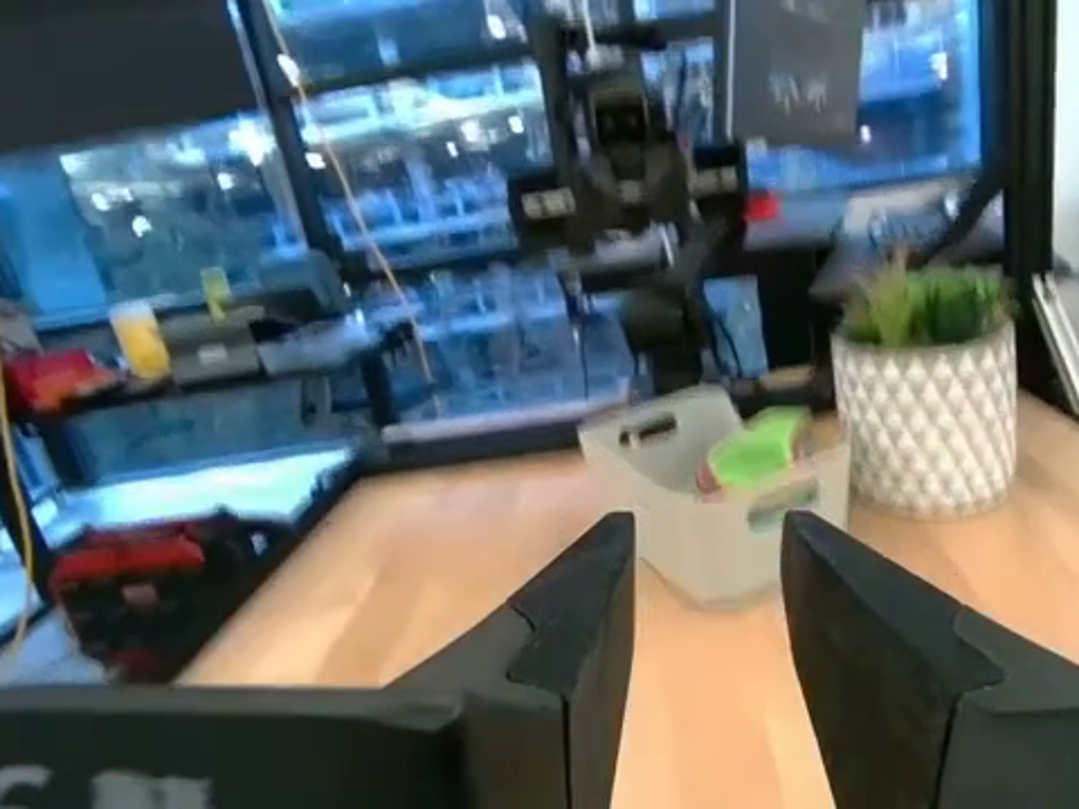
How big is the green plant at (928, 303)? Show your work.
True span ~ 11.4 cm
Opposite edges: (848, 303), (1010, 303)
Span in the image = 1010 - 848 = 162 px
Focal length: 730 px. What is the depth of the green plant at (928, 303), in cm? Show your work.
Distance from the camera = focal length * true span / span in the image = 730 * 11.4 / 162 = 51.4 cm
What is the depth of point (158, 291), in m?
3.47
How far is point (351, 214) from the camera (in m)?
3.34
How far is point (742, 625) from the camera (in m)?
0.45
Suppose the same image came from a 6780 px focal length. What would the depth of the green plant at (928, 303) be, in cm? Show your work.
Distance from the camera = focal length * true span / span in the image = 6780 * 11.4 / 162 = 477.1 cm
